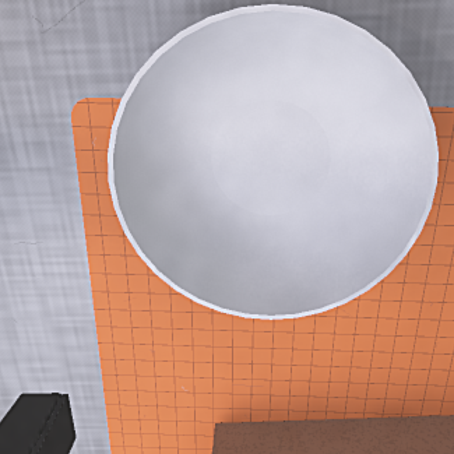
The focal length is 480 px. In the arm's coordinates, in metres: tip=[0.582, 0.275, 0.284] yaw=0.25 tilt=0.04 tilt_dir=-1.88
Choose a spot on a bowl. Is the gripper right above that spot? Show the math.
Bowl: at (273, 161)
Going straight down, the gripper lands at: (268, 150)
Gap right in the picture ≈ 0.002 m
Gap up in the picture ≈ -0.007 m
Picture right, in the arm's axes = (cos(yaw), sin(yaw)) = (cos(0.25), sin(0.25)) = (0.969, 0.247)
Picture up, in the arm's axes = (-sin(yaw), cos(yaw)) = (-0.247, 0.969)
Move = gap right × picture right + gap up × picture up = 0.002 × (0.969, 0.247) + (-0.007) × (-0.247, 0.969) = (0.004, -0.006) m
Target = tip + move = (0.582, 0.275) + (0.004, -0.006) = (0.586, 0.269) m
Distance to move = √(0.004² + (-0.006)²) = 0.007 m
Lined up (within 0.02 m)? 0.007 < 0.02, so yes
